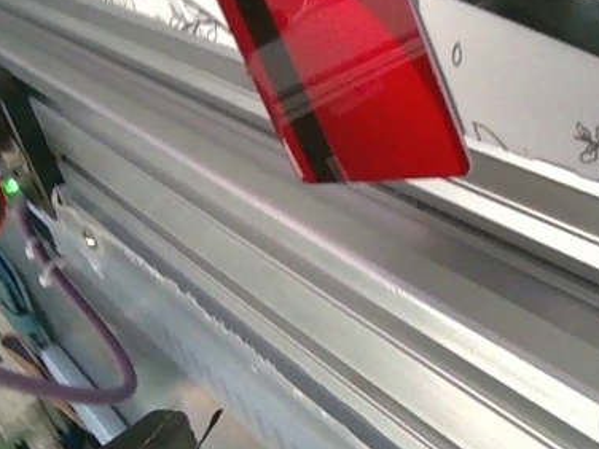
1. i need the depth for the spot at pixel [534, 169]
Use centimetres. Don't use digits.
Nine centimetres.
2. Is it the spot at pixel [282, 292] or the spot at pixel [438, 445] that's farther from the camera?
The spot at pixel [282, 292].
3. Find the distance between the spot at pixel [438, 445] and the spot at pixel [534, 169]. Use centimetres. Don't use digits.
Eight centimetres.
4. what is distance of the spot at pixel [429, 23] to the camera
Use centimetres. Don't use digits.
Ten centimetres.
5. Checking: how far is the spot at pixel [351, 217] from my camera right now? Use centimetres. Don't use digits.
Fifteen centimetres.
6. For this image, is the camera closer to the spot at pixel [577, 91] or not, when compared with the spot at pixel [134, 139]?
Yes.
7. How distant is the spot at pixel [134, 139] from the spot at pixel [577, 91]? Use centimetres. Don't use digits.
Sixteen centimetres.
